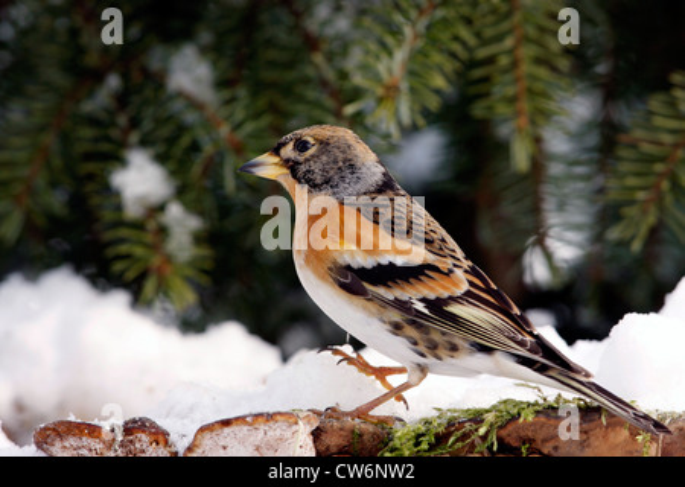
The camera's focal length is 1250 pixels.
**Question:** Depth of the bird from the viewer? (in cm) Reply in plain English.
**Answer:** The bird sits about 37.1 cm away.

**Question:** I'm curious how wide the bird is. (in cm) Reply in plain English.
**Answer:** Approximately 6.1 cm.

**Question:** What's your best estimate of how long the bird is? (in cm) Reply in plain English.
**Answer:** That's around 14.7 cm.

